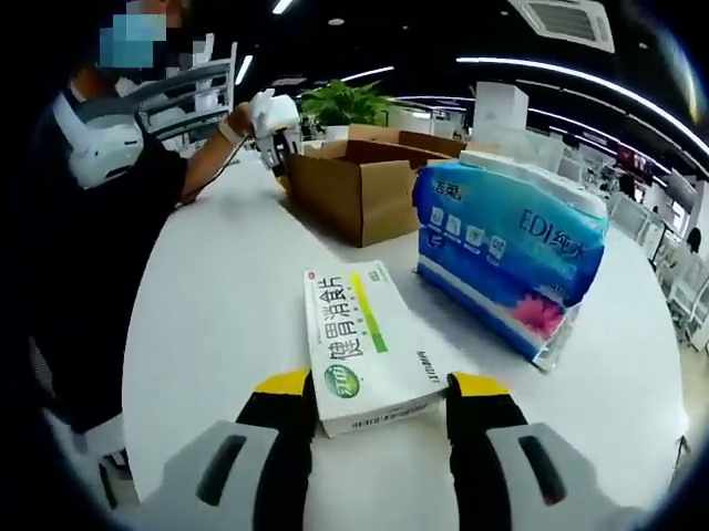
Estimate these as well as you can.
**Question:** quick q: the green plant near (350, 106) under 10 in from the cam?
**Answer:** No.

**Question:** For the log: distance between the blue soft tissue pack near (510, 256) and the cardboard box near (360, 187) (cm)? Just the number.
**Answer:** 15.2

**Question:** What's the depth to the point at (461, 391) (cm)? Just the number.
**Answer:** 8.3

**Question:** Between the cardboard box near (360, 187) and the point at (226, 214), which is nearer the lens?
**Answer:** cardboard box near (360, 187)

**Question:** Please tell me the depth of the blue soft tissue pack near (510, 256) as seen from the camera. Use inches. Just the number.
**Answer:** 5.0

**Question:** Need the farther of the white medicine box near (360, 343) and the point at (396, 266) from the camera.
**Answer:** point at (396, 266)

